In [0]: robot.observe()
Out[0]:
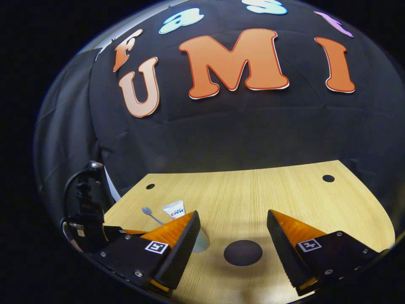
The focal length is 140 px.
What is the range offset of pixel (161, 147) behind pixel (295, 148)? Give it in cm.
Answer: Around 22.8 centimetres deeper.
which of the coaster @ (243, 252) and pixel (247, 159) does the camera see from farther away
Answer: Looks like pixel (247, 159).
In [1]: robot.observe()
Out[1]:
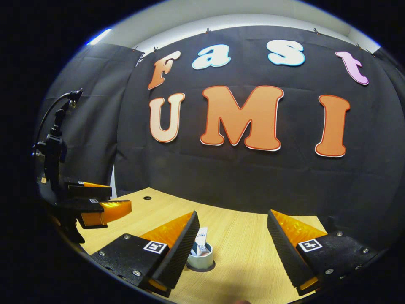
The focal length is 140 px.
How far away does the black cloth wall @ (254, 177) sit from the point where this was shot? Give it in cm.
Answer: The camera is 53.8 centimetres from the black cloth wall @ (254, 177).
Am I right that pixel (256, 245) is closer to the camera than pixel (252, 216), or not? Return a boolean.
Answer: true
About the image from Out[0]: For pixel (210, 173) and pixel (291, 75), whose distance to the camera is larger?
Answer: It would be pixel (210, 173).
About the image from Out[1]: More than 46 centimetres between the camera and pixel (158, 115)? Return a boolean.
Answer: true
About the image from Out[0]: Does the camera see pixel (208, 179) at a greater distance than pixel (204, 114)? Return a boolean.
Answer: true
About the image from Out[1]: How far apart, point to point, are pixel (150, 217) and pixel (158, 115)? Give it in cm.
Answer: They're about 63.5 centimetres apart.
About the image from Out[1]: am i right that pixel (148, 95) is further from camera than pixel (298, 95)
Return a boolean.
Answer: true
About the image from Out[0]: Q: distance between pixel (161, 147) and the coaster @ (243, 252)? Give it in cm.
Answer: Approximately 61.8 centimetres.
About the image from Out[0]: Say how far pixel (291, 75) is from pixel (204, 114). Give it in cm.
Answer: About 36.3 centimetres, straight-line.
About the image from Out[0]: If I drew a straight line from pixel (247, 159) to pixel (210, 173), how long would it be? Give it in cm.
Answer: Estimated: 19.5 centimetres.
